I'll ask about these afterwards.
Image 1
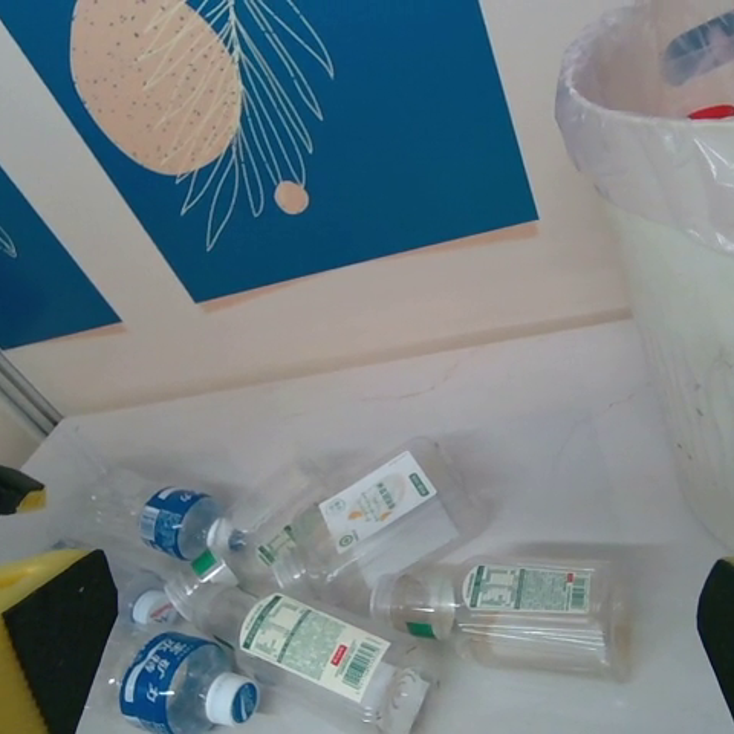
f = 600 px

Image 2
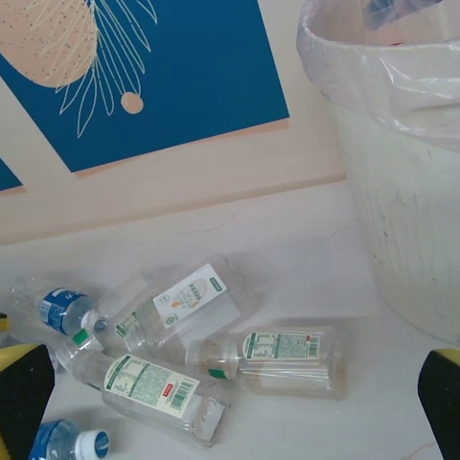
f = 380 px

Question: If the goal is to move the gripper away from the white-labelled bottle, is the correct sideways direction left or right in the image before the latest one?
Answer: left

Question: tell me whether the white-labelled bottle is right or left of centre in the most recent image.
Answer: left

